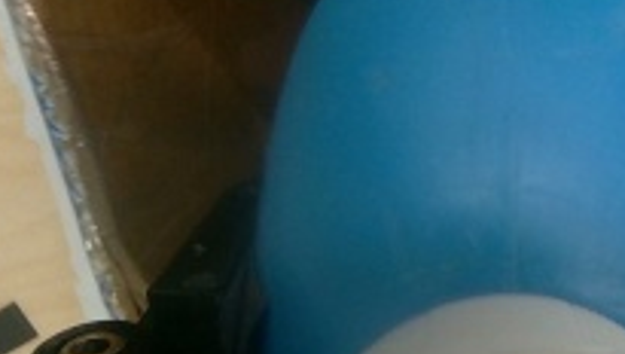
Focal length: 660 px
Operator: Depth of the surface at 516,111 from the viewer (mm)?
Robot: I'd estimate 68 millimetres.
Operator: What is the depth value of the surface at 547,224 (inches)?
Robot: Estimated at 2.6 inches.
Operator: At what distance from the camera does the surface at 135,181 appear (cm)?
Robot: It's roughly 11.9 centimetres from the lens.
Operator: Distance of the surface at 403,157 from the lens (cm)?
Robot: I'd say 7.0 centimetres.
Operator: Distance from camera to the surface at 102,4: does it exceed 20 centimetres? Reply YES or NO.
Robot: NO
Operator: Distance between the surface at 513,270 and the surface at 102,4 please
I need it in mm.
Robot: roughly 86 millimetres
